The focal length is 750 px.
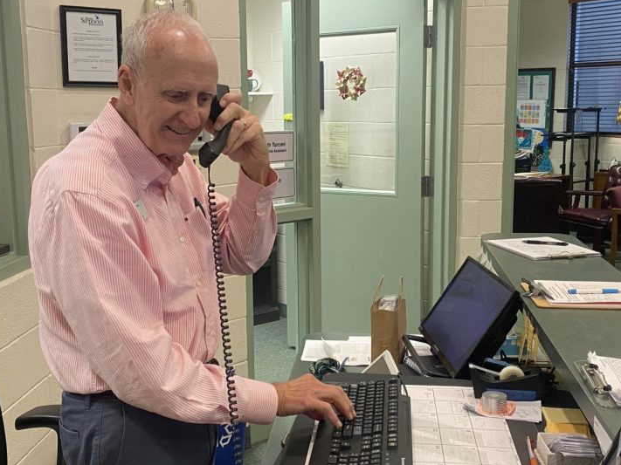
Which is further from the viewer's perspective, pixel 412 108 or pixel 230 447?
pixel 412 108

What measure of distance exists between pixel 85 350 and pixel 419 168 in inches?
114

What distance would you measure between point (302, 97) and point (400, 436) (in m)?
2.28

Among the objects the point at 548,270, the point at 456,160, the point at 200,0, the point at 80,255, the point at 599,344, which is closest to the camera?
the point at 80,255

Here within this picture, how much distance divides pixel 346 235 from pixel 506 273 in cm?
217

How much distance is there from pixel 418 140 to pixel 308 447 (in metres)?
2.74

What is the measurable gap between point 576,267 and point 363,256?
6.82 ft

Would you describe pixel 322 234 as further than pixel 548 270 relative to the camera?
Yes

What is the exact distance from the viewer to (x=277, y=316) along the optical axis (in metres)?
4.95

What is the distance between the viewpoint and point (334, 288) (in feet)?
14.1

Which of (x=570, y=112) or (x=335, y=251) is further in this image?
(x=570, y=112)

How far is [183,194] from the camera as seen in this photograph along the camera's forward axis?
1.52 meters

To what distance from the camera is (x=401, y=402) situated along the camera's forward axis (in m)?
1.52

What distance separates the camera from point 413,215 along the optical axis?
3981 mm

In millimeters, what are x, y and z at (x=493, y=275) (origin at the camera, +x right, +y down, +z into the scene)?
(462, 108, 1909)

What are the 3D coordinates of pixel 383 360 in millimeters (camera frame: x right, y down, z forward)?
(188, 331, 1940)

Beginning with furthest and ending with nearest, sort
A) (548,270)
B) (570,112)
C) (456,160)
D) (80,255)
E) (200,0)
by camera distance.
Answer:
(570,112) → (456,160) → (200,0) → (548,270) → (80,255)

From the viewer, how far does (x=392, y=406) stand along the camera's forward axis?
1.50 m

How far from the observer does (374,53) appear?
4036 millimetres

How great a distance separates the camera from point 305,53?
133 inches

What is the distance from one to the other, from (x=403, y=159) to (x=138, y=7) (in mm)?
1688

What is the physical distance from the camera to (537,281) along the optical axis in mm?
1928

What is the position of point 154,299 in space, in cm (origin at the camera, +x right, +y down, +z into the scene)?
(-27, 11, 127)
